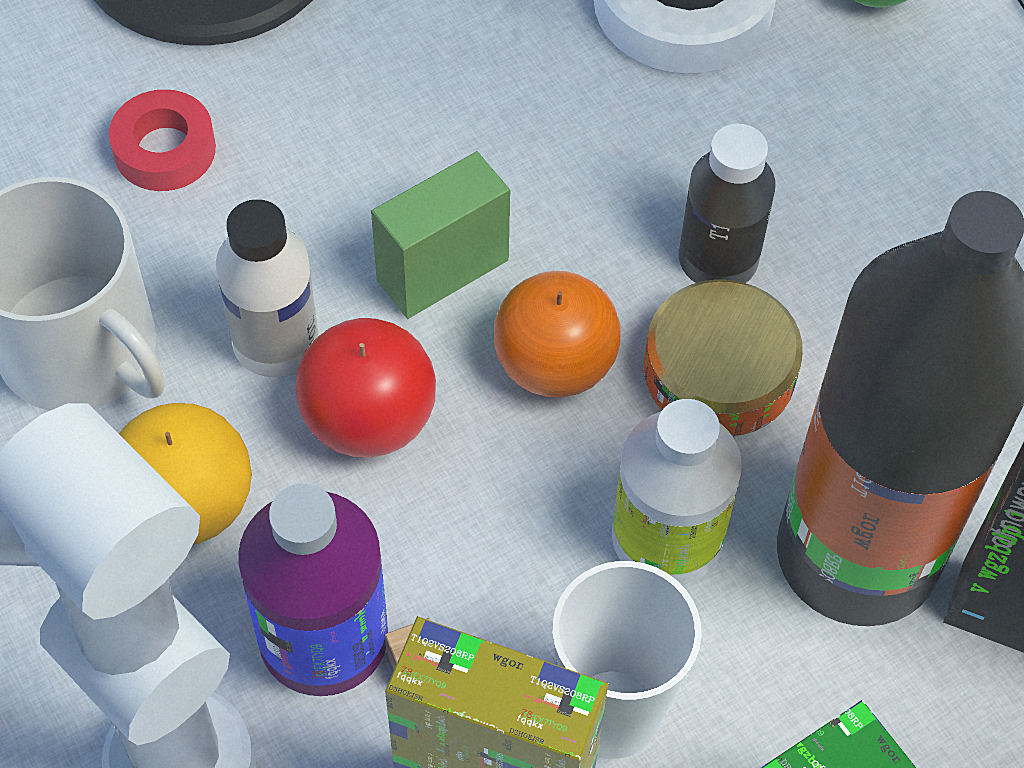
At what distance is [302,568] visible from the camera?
3.050 ft

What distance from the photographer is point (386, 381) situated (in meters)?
1.045

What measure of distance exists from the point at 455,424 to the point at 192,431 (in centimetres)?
15.5

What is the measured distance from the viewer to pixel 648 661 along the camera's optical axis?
100.9 cm

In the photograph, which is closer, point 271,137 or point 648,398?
point 648,398

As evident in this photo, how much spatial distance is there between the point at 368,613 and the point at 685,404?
184 mm

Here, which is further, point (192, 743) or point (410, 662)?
point (192, 743)

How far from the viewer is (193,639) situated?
840mm

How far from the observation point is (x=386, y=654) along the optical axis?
1.040m

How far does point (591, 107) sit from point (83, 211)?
0.317m

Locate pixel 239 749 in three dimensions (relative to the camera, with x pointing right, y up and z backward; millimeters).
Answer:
(-132, -178, -978)

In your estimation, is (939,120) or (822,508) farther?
(939,120)

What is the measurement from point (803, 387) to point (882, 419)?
24.8 cm

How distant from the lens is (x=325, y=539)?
0.919 metres

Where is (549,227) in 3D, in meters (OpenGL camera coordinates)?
(0.022, 0.091, -1.173)

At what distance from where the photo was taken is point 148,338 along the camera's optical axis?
111.0 cm

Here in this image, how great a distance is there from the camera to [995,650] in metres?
1.046
